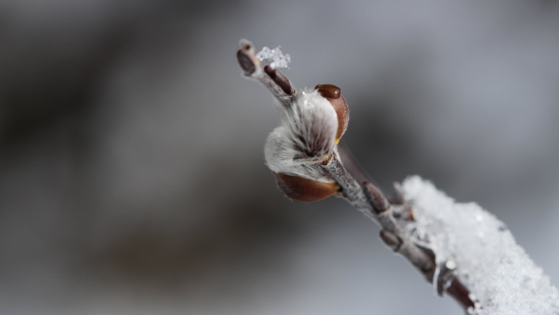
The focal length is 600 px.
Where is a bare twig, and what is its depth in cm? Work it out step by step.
Position in the image: (364, 192)
Opposite edges: (241, 42), (467, 310)
Size in pixels = sqrt((467 - 241)^2 + (310 - 42)^2) = 351 px
Actual size: about 5.0 cm
Depth = focal length * actual size / size in pixels = 600 * 5.0 / 351 = 8.5 cm
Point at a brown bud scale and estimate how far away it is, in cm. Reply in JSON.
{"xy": [304, 188], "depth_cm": 7.6}
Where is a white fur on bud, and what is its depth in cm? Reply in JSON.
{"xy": [303, 138], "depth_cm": 6.5}
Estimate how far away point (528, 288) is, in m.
0.090
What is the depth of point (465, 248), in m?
0.100
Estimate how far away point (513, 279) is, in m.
0.090
